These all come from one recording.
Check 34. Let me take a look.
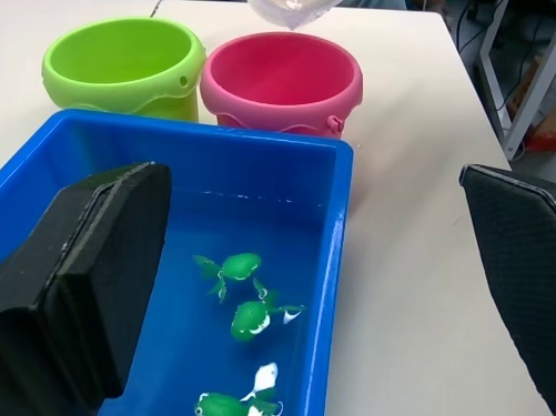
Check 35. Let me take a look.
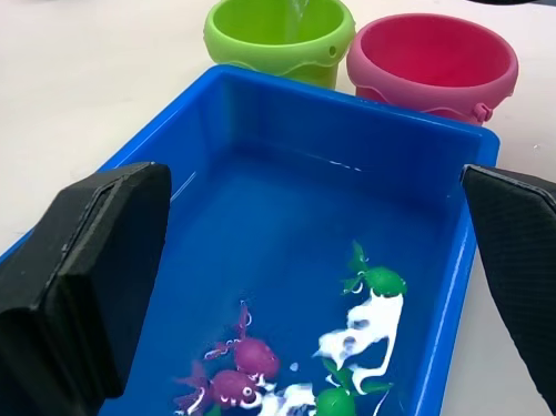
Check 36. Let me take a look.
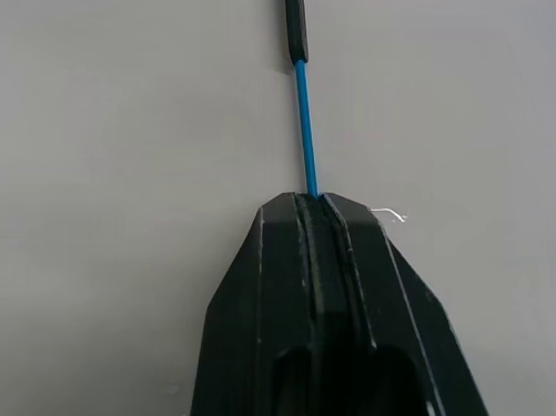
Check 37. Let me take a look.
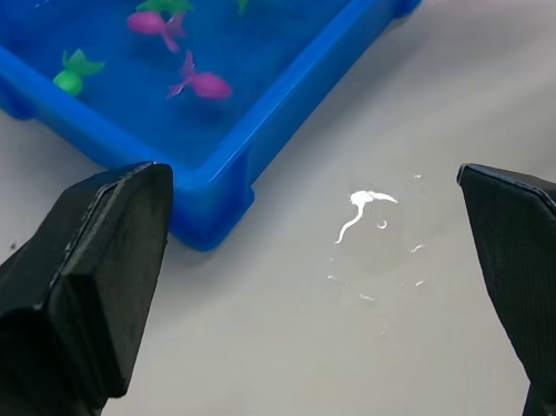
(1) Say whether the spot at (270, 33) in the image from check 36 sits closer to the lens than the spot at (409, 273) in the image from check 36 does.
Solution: No.
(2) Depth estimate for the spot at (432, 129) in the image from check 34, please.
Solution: 42.6 cm.
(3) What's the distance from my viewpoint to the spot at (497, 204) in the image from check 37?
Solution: 8.1 cm.
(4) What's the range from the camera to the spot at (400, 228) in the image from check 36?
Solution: 9.9 cm.
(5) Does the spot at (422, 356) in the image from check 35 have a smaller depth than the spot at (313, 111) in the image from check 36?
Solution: No.
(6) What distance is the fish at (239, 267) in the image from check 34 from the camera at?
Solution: 26.4 cm.
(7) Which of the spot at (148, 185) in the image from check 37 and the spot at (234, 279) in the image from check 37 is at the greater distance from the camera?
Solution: The spot at (234, 279) in the image from check 37.
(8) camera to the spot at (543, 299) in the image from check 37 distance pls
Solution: 6.8 cm.
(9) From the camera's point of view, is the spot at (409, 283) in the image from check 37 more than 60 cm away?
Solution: No.
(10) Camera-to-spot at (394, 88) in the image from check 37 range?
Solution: 29.7 cm.
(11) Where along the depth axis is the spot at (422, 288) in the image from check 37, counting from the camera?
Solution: 23.6 cm.
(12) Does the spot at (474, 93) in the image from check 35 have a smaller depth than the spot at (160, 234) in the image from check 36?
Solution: No.
